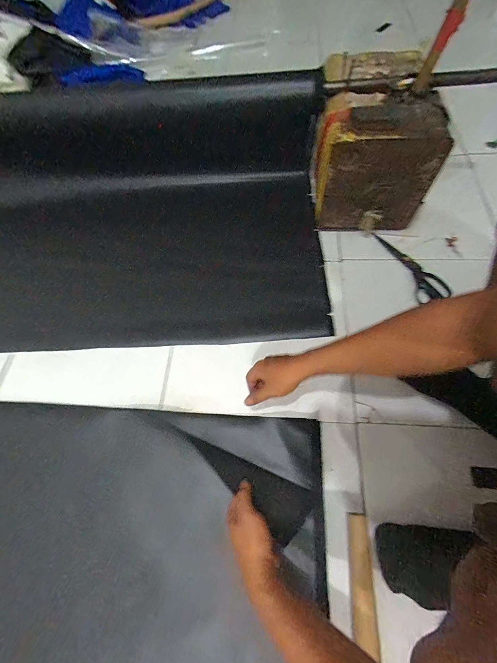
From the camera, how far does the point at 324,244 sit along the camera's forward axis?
0.732m

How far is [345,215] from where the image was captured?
718 millimetres

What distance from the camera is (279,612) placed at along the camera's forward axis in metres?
0.317

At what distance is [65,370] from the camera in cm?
64.3

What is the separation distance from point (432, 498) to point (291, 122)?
837 millimetres

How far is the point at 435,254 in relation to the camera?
0.695 metres

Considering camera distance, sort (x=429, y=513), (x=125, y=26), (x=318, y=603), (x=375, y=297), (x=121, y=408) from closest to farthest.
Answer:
1. (x=318, y=603)
2. (x=429, y=513)
3. (x=121, y=408)
4. (x=375, y=297)
5. (x=125, y=26)

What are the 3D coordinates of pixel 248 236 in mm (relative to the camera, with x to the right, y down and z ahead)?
(0, -229, 686)

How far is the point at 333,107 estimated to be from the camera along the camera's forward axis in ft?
2.021

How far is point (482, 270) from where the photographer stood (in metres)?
0.655

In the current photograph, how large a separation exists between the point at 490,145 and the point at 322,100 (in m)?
0.604

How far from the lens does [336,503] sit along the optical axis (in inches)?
19.39

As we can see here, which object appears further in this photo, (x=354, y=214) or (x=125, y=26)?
(x=125, y=26)

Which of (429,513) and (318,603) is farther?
(429,513)

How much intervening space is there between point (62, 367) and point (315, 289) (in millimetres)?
614

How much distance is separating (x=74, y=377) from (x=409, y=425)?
705 millimetres

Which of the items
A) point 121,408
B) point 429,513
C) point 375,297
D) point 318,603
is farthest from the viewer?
point 375,297

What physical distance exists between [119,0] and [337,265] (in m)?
1.600

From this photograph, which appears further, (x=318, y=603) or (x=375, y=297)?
(x=375, y=297)

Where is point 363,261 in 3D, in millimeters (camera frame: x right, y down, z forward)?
(286, -174, 704)

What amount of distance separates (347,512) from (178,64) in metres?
1.829

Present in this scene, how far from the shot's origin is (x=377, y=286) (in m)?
0.676

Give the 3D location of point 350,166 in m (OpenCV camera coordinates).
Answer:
(0.215, -0.349, 0.597)
